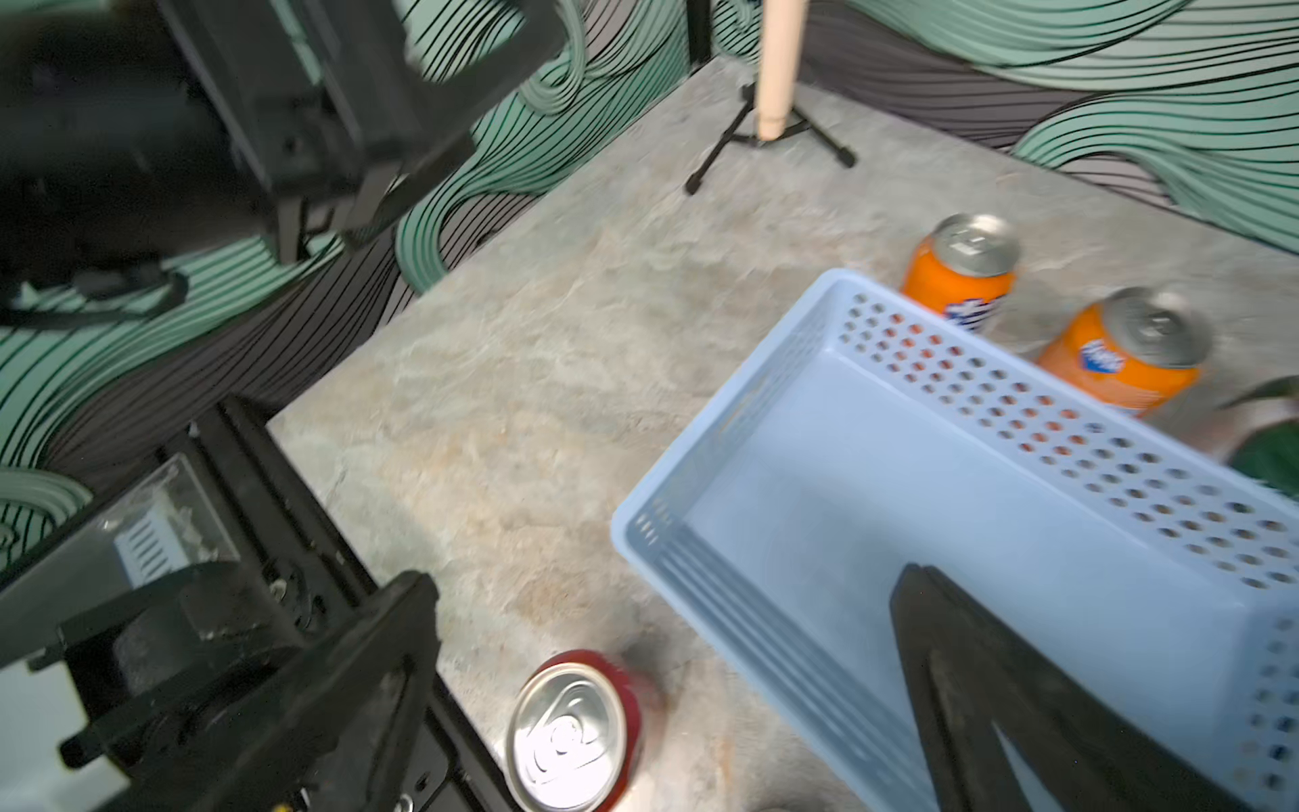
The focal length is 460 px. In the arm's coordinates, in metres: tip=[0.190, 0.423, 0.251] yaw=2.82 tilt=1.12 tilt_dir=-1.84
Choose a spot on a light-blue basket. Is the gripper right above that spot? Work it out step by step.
Light-blue basket: at (1053, 429)
Going straight down, the gripper lands at: (699, 737)
Error right in the image ~ 0.244 m
Error up in the image ~ 0.155 m
Image right, in the arm's axes = (cos(yaw), sin(yaw)) = (cos(2.82), sin(2.82)) = (-0.949, 0.316)
Image up, in the arm's axes = (-sin(yaw), cos(yaw)) = (-0.316, -0.949)
Move = error right * image right + error up * image up = 0.244 * (-0.949, 0.316) + 0.155 * (-0.316, -0.949) = (-0.281, -0.070) m
Goal = tip + move = (0.190, 0.423) + (-0.281, -0.070) = (-0.091, 0.353) m
Distance to move = sqrt((-0.281)**2 + (-0.070)**2) = 0.290 m
Lined up (within 0.02 m)? 0.290 >= 0.02, so no
